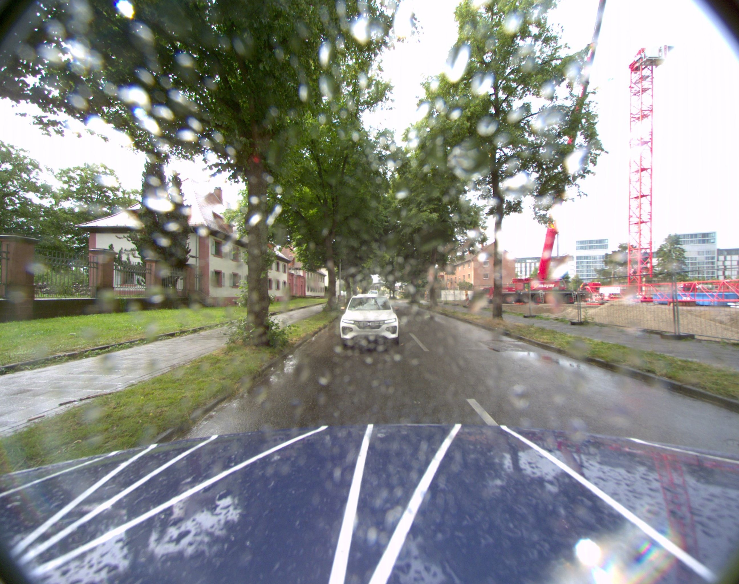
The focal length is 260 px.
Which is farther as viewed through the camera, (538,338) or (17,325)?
(17,325)

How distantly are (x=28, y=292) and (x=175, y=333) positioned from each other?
29.6 feet

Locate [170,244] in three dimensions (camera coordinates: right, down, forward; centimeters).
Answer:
(-1521, -382, 1963)

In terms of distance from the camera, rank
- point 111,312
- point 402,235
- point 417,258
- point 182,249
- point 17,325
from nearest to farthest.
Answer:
point 17,325, point 111,312, point 182,249, point 402,235, point 417,258

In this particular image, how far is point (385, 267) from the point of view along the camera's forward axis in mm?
69791

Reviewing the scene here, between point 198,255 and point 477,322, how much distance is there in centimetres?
2376

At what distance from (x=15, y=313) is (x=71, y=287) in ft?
16.8

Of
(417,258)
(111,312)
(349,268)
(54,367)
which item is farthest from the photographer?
(417,258)

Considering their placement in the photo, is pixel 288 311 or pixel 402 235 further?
pixel 402 235

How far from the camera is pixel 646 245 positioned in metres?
44.7

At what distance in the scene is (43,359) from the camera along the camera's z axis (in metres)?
5.38

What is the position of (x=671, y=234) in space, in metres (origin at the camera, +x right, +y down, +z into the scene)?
(86.37, -17.41, 74.59)

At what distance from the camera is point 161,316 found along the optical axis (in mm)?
14034

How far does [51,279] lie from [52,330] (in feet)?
31.0

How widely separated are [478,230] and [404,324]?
1446 centimetres

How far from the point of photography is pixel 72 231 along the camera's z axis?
27433mm

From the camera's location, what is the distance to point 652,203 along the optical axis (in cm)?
4386

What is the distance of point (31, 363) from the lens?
5.07 metres

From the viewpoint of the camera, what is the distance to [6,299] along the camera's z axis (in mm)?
10937

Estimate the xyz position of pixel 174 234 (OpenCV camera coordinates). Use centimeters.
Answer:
(-1483, -454, 1959)

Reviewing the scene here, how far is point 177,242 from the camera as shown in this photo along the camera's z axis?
19873 millimetres

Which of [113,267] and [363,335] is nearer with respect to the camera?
[363,335]

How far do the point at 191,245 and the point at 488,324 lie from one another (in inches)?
987
